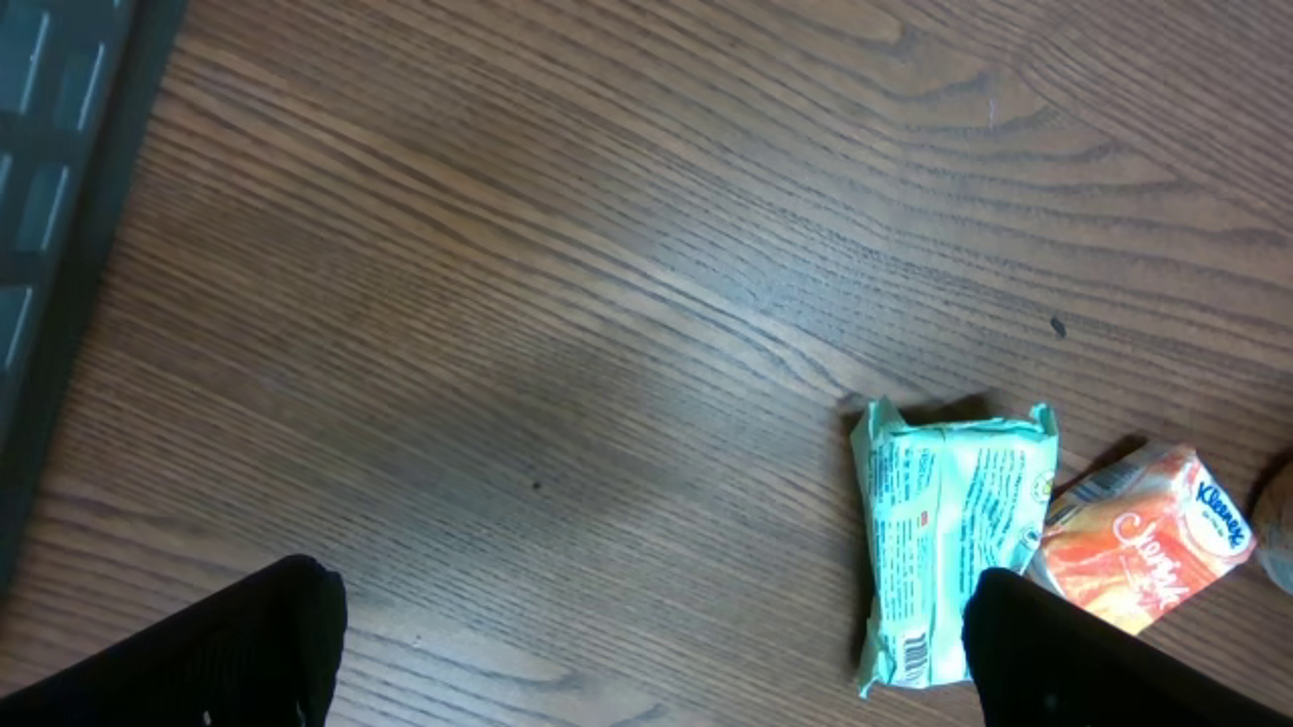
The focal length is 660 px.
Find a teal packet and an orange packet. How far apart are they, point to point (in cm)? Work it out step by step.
Teal packet: pixel (954, 477), depth ≈ 23.9 cm
Orange packet: pixel (1146, 536), depth ≈ 24.9 cm
Difference in the image plane ≈ 8.3 cm
Depth difference = 24.9 − 23.9 = 1.0 cm
Straight-line distance = √(difference in the image plane² + depth difference²) = √(8.3² + 1.0²) = 8.4 cm
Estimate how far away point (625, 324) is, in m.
0.25
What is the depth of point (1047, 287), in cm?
26.5
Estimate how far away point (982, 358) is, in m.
0.27
